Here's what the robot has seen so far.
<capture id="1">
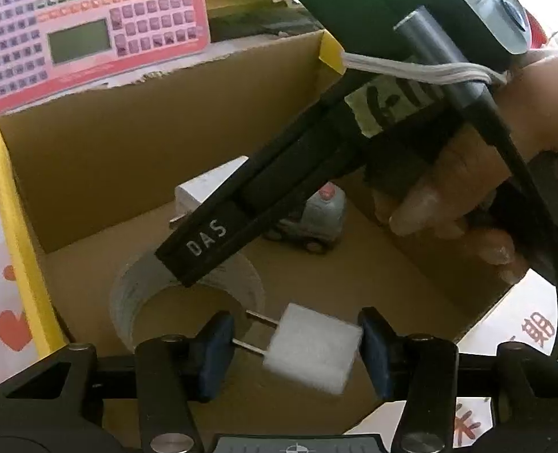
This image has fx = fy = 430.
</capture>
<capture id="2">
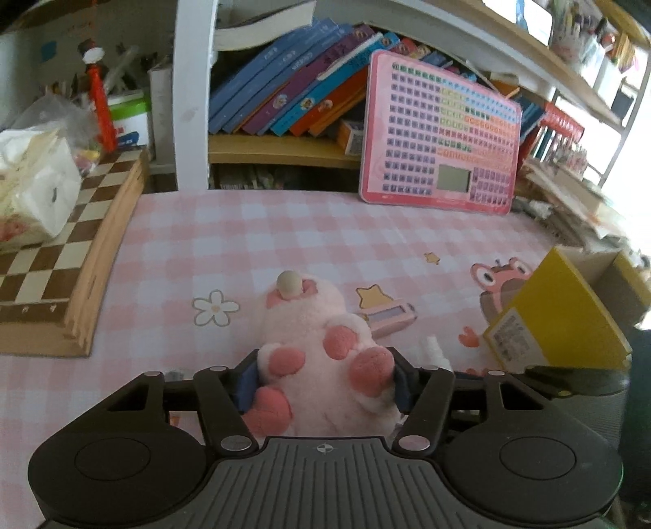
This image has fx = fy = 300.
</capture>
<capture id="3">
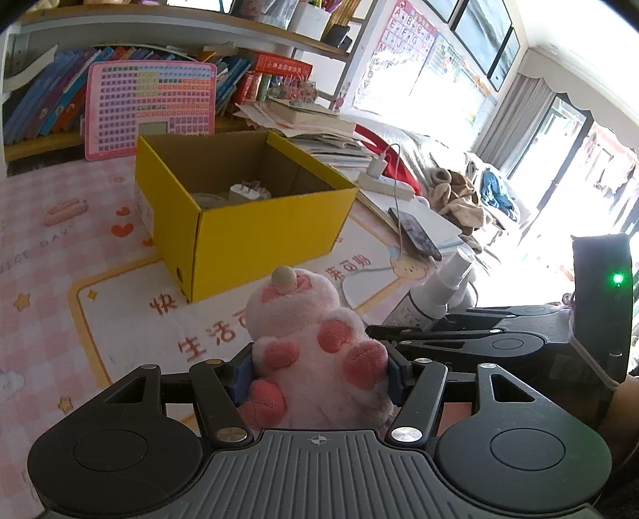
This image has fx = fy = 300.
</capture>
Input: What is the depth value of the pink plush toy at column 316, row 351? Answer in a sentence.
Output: It's about 0.121 m away.
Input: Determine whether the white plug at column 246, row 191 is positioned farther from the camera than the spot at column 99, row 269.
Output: Yep.
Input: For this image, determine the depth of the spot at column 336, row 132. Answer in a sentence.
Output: The camera is 0.694 m from the spot at column 336, row 132.
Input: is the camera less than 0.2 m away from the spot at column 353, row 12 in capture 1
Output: Yep.
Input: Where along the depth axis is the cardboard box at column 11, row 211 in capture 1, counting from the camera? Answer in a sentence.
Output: The camera is 0.153 m from the cardboard box at column 11, row 211 in capture 1.
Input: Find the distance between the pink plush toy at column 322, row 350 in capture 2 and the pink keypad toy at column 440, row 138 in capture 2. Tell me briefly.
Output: 0.391 m or so.
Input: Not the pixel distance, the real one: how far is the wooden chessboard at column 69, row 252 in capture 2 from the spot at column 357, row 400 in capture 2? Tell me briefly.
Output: ~0.238 m
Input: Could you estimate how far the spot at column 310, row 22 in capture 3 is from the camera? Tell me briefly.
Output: Estimated at 0.563 m.
